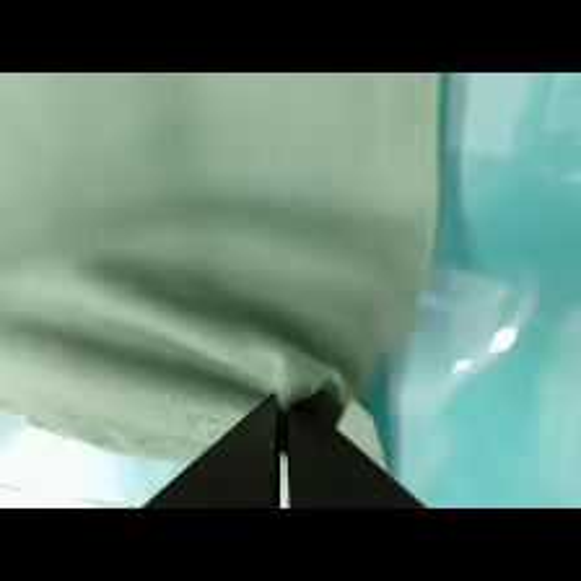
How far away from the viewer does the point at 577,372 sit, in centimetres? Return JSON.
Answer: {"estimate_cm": 22.2}
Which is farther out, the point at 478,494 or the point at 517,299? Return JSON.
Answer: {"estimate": "point at 478,494"}
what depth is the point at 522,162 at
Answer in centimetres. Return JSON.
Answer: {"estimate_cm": 19.6}
